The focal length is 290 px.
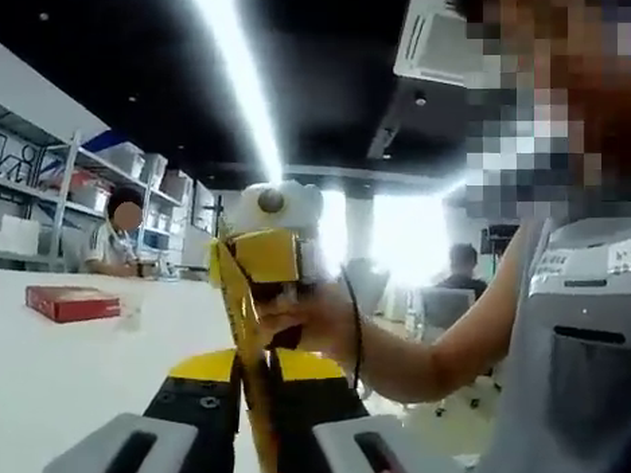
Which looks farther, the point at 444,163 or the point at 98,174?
the point at 444,163

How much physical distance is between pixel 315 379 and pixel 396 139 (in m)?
3.912

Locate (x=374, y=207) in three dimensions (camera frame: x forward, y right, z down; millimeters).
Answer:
(4938, 1044, -493)

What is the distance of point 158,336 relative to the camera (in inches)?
20.68

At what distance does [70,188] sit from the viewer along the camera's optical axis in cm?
215.7

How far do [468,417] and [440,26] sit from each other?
2.642m

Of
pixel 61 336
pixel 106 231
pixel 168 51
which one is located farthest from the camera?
pixel 168 51

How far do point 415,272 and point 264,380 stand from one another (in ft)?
15.691

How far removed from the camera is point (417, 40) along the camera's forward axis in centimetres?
151.7

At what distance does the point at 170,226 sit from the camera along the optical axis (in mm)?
4112

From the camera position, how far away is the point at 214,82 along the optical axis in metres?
2.574

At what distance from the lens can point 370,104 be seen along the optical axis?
2.858m

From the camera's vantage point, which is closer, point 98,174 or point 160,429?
point 160,429

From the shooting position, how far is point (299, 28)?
1.852 metres

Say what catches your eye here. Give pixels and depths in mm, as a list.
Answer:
- thin yellow coffee pouch (248, 337): 108 mm

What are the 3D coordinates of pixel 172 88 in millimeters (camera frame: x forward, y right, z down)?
(2593, -1541, -1669)

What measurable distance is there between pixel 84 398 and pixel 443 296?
69.23 inches

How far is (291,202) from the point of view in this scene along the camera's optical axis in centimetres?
25.6
